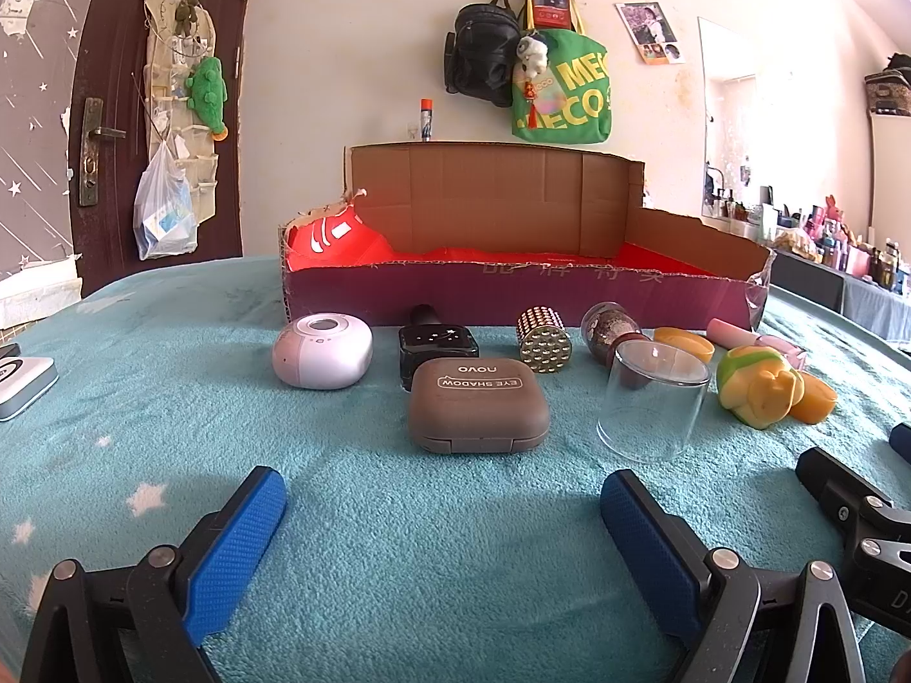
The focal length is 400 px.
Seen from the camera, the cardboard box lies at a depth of 450 mm.
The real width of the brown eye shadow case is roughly 46 mm.
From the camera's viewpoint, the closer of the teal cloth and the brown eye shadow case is the teal cloth.
